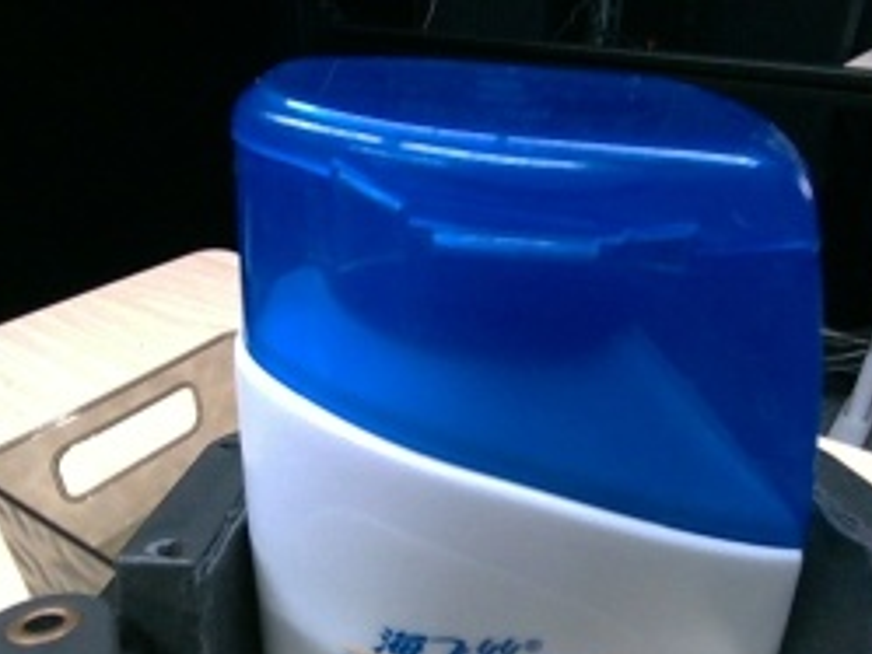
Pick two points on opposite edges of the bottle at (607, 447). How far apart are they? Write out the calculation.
Actual size ≈ 5.3 cm
Endpoints: (243, 447), (814, 447)
Size in pixels = 814 − 243 = 571 px
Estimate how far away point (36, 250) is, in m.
1.011
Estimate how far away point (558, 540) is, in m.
0.064
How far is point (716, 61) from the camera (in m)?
0.994
